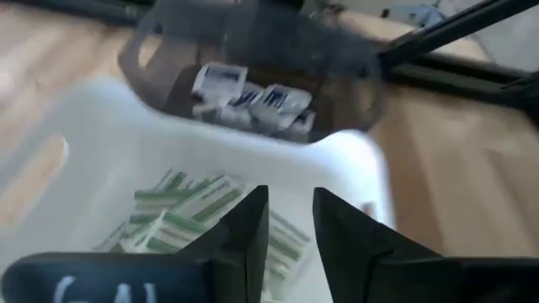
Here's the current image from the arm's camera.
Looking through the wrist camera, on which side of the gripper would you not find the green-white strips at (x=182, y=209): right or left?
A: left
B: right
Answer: B
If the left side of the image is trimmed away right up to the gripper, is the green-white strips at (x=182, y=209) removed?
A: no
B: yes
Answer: B
